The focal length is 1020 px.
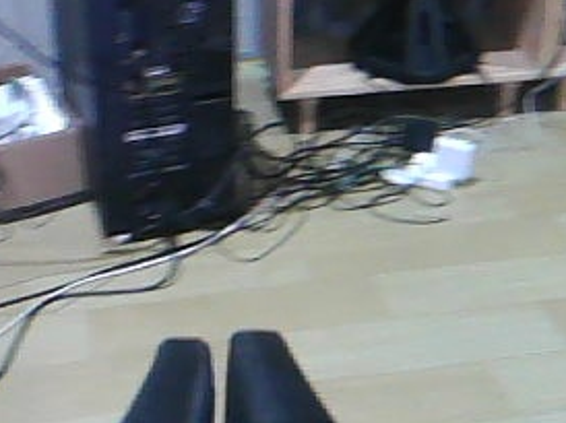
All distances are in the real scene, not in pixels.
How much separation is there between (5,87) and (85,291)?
608 mm

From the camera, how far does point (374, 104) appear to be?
7.357 ft

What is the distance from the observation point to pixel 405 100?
2244 mm

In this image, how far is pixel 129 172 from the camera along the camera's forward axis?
1686 millimetres

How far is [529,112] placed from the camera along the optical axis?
2.28 meters

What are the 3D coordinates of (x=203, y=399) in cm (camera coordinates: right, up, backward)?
(-0.8, -2.0, -11.0)

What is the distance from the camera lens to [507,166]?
6.806 ft

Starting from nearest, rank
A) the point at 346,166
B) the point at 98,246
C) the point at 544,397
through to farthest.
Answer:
the point at 544,397 → the point at 98,246 → the point at 346,166

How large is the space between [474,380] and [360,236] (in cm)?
41.1

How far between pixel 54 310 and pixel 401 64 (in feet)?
3.02

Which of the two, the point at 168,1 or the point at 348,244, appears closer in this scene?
the point at 168,1

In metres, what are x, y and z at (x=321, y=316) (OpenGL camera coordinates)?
(0.060, -0.167, -1.642)

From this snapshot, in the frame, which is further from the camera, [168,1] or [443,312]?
[443,312]

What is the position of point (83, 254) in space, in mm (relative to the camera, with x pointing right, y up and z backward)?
(-345, -76, -1755)

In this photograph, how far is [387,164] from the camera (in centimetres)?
204.6

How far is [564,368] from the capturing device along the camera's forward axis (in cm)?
154.0

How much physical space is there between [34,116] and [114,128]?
0.35 metres

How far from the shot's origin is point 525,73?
2.20 metres

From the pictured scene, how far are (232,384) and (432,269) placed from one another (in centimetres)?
167.2

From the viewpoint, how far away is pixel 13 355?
1.52 m

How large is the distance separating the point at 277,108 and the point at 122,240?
627 mm

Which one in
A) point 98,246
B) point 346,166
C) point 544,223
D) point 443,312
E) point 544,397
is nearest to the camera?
point 544,397

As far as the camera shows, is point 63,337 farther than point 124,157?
No
